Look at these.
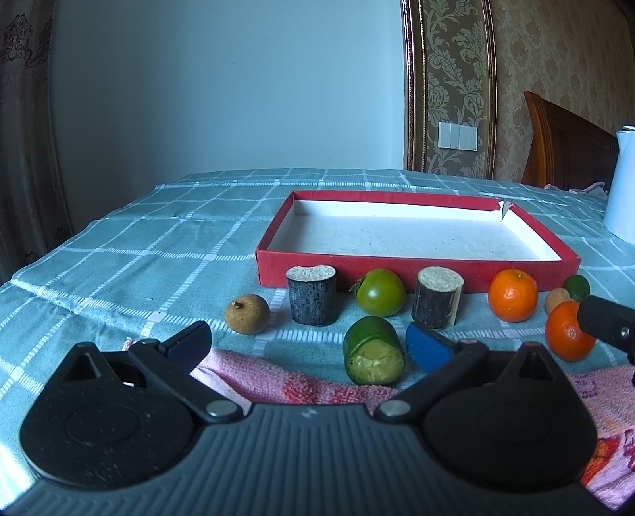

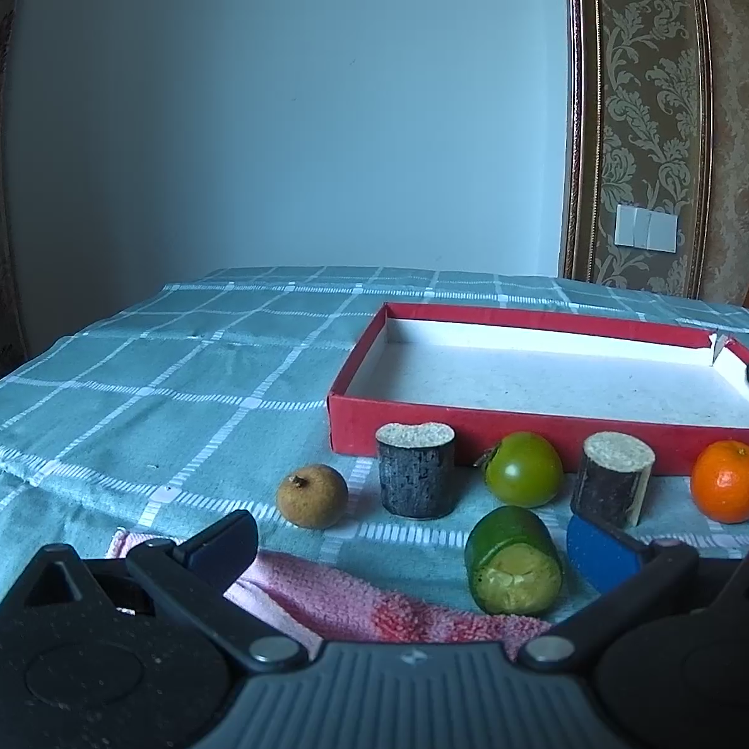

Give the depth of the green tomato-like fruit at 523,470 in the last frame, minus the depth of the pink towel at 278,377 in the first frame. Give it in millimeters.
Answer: 65 millimetres
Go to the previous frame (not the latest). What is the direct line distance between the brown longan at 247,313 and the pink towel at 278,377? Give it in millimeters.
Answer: about 60 millimetres
